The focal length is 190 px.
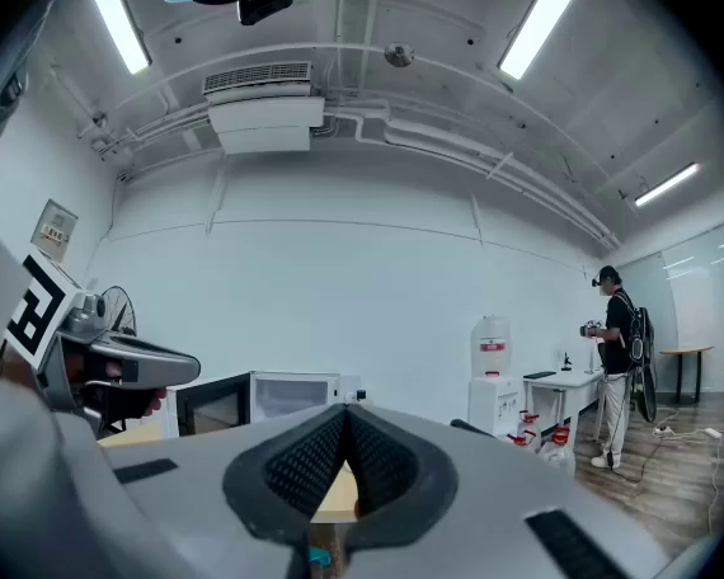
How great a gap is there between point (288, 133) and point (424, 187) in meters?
1.402

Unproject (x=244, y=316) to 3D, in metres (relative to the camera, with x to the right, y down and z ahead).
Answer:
(-0.848, 0.187, 1.235)

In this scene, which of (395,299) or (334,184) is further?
(334,184)

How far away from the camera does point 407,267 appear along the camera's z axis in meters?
1.564

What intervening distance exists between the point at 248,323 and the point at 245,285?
0.960 feet

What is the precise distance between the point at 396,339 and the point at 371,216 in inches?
41.97

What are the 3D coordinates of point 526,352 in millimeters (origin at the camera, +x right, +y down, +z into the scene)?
(1674, 593, 1556)

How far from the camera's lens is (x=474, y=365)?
1.389m

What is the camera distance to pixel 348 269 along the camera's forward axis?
4.825 feet

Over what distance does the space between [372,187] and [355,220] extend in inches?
17.97

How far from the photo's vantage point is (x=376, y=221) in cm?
165.0

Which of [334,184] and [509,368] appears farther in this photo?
[334,184]

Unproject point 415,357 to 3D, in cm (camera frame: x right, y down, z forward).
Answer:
(40.9, 50.3, 136.1)

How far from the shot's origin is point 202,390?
33.9cm

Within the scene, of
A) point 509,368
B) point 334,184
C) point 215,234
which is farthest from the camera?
point 334,184

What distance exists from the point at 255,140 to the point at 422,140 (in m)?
1.474

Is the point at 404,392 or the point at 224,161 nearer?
the point at 404,392

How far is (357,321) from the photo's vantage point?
1.365 meters

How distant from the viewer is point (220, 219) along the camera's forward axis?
55.92 inches

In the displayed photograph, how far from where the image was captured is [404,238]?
164.8 cm

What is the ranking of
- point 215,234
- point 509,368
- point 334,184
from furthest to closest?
point 334,184 → point 215,234 → point 509,368

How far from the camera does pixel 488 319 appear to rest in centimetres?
136.1

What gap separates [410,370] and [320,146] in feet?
7.810
